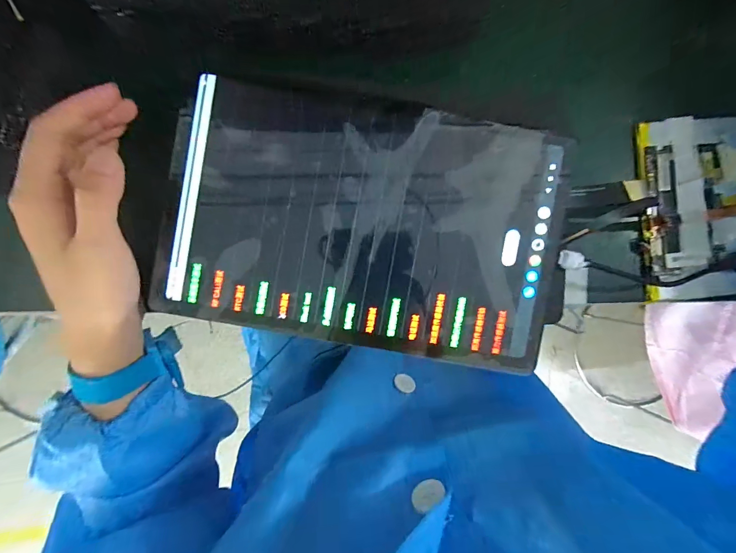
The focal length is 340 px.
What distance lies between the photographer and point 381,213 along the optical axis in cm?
20.9

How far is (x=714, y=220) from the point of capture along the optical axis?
24.5cm

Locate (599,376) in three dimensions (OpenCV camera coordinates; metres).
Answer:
(0.703, 0.305, 1.035)

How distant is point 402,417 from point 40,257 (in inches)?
9.83

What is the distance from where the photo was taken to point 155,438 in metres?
0.22

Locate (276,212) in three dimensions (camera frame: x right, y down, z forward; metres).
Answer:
(-0.055, -0.038, 0.204)

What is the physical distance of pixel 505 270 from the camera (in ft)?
0.70

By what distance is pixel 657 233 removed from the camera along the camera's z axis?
0.24 metres

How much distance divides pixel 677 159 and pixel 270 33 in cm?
28.6

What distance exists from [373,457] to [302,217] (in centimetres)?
15.9

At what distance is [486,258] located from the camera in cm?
21.4

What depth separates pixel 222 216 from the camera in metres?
0.20

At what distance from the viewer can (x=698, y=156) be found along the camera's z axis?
0.796ft

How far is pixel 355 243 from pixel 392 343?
67 mm

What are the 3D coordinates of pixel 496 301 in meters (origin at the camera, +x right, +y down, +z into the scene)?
(0.081, 0.016, 0.215)

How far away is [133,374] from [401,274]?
17.9 centimetres

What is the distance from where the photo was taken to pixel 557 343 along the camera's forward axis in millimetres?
1028

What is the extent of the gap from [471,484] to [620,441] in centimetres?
111.1
